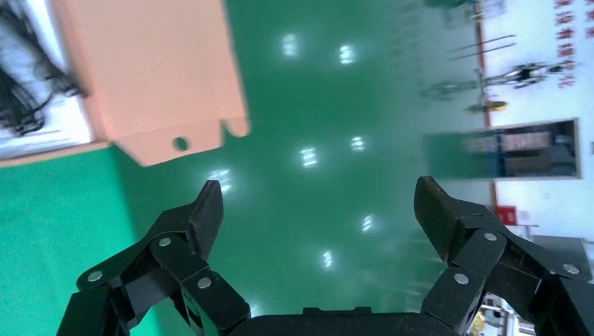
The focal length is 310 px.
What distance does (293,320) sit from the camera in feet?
0.22

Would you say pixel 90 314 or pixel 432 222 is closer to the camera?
pixel 90 314

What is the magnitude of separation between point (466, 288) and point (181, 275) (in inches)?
3.01

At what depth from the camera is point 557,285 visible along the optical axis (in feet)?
0.28

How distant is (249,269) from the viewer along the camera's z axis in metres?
0.57

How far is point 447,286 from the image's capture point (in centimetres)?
7.8

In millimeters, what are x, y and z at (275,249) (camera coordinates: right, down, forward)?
(-47, 158, 620)

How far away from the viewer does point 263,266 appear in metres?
0.59

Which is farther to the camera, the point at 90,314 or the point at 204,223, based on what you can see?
the point at 204,223

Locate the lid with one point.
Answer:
[154, 69]

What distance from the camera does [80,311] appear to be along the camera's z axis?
0.08m

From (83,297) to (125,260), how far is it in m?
0.02

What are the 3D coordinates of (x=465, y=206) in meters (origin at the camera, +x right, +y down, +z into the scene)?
(0.067, 0.014, 0.121)

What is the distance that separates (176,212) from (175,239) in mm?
20

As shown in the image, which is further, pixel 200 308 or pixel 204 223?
pixel 204 223

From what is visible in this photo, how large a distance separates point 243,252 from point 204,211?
0.46 meters

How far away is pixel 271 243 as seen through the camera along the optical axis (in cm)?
61.1

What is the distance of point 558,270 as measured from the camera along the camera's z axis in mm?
87
